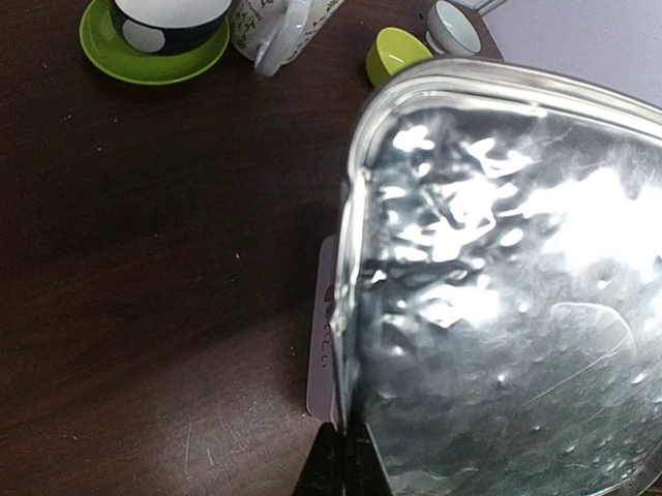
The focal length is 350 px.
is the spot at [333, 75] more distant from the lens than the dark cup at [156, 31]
yes
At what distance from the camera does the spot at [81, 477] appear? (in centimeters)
18.3
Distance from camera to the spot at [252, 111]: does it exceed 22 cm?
yes
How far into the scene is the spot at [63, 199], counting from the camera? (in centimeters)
21.2
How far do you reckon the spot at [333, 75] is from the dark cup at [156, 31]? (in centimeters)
22.2
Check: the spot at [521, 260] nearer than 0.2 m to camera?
yes
